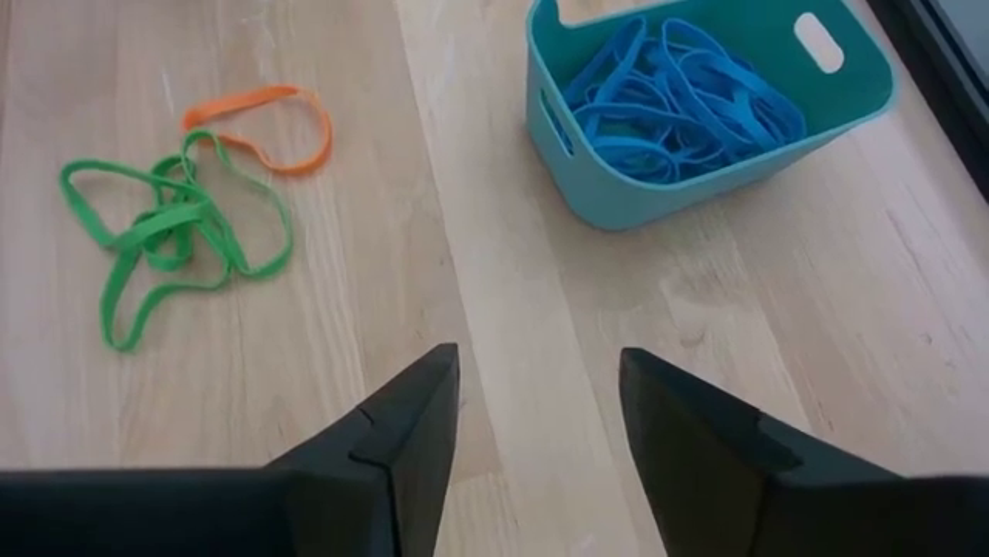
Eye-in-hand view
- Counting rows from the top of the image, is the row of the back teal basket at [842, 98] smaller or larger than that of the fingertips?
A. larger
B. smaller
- B. smaller
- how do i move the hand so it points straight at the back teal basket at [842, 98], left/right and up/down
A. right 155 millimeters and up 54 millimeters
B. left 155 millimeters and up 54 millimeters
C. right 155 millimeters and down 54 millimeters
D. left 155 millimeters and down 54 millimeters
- A. right 155 millimeters and up 54 millimeters
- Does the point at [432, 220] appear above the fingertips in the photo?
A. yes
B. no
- A. yes
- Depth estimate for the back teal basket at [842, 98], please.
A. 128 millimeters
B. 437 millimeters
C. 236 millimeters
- C. 236 millimeters
